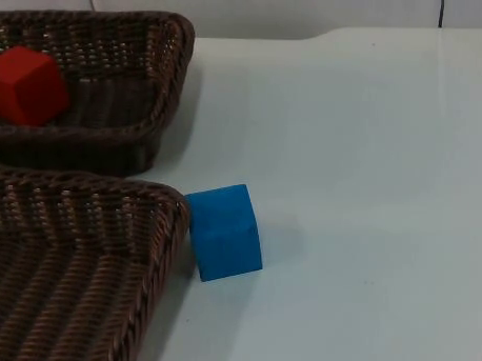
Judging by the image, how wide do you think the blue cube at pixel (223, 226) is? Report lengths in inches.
1.9 in
